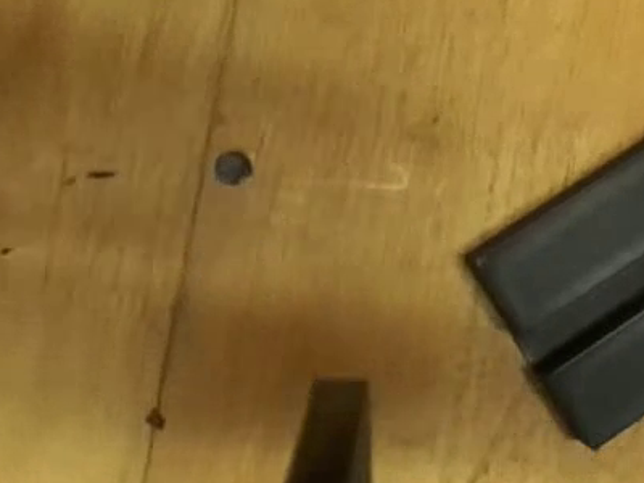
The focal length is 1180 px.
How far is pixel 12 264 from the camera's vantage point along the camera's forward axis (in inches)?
11.99

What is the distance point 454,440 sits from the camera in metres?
0.32

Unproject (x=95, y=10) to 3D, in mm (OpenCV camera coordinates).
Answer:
(-55, -57, 304)

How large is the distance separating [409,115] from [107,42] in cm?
7.9

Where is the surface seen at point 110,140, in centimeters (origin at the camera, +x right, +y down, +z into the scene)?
(-5.2, -2.5, 30.6)

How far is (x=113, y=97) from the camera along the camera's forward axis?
305 mm

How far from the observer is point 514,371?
1.058 feet

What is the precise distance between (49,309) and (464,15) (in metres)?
0.13

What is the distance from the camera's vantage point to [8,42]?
301 mm

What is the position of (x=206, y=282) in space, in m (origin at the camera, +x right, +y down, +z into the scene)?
(-0.029, 0.011, 0.311)

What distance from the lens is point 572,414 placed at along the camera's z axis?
1.028ft

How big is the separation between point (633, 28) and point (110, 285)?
0.16 metres

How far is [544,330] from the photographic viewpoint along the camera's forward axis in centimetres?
31.8

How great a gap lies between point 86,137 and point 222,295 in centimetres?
5.2

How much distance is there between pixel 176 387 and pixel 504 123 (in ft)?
0.37

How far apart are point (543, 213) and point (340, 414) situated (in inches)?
7.19

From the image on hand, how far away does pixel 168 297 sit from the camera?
31.0 cm

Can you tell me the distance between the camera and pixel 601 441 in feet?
1.03
